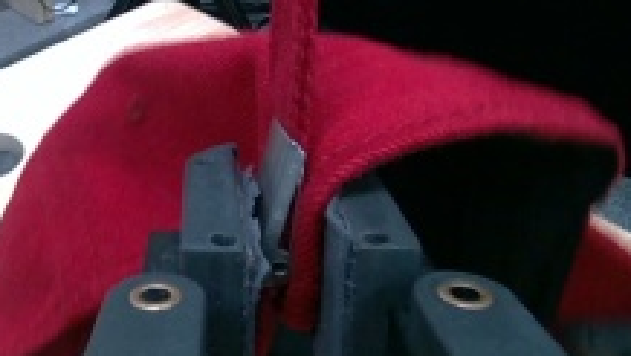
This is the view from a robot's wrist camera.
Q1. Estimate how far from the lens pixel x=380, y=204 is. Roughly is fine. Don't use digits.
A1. nine centimetres

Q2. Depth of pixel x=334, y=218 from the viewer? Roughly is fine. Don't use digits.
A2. nine centimetres

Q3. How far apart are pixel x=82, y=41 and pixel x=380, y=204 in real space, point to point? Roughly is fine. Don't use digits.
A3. forty-nine centimetres

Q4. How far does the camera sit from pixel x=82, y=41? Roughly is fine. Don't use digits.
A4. fifty-one centimetres

